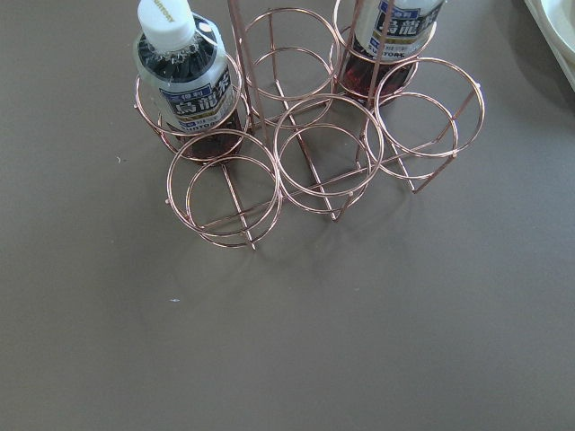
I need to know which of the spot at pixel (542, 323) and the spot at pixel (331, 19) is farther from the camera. spot at pixel (331, 19)
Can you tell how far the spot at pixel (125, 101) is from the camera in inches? 18.3
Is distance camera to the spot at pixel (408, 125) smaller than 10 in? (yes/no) No
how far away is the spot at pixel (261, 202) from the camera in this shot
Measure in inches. 17.3
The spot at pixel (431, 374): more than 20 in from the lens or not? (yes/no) No
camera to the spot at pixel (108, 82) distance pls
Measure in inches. 18.5
